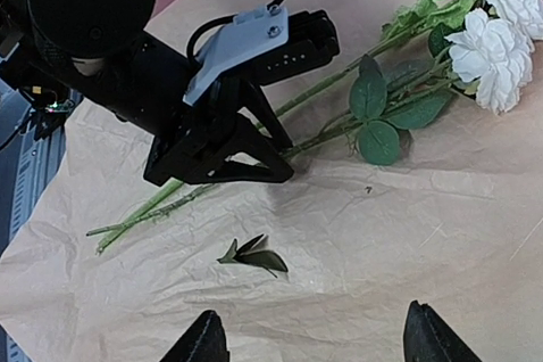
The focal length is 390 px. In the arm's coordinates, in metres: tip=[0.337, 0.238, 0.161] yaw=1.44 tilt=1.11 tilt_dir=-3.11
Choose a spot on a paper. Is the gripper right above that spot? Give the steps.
Paper: pixel (484, 228)
Spot straight below the gripper: (381, 348)
Gap right in the picture ~ 0.068 m
Gap up in the picture ~ 0.069 m
Picture right, in the arm's axes = (cos(yaw), sin(yaw)) = (cos(1.44), sin(1.44)) = (0.130, 0.991)
Picture up, in the arm's axes = (-sin(yaw), cos(yaw)) = (-0.991, 0.130)
Move = gap right * picture right + gap up * picture up = 0.068 * (0.130, 0.991) + 0.069 * (-0.991, 0.130) = (-0.060, 0.076) m
New position = tip + move = (0.337, 0.238) + (-0.060, 0.076) = (0.277, 0.314) m
Distance to move = sqrt((-0.060)**2 + 0.076**2) = 0.097 m
Lined up (within 0.02 m)? 0.097 >= 0.02, so no
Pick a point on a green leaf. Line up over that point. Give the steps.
Green leaf: pixel (378, 139)
Spot straight below the gripper: (381, 348)
Gap right in the picture ~ 0.006 m
Gap up in the picture ~ 0.150 m
Picture right, in the arm's axes = (cos(yaw), sin(yaw)) = (cos(1.44), sin(1.44)) = (0.130, 0.991)
Picture up, in the arm's axes = (-sin(yaw), cos(yaw)) = (-0.991, 0.130)
Move = gap right * picture right + gap up * picture up = 0.006 * (0.130, 0.991) + 0.150 * (-0.991, 0.130) = (-0.148, 0.025) m
New position = tip + move = (0.337, 0.238) + (-0.148, 0.025) = (0.189, 0.263) m
Distance to move = sqrt((-0.148)**2 + 0.025**2) = 0.150 m
Lined up to begin with (within 0.02 m)? 0.150 >= 0.02, so no
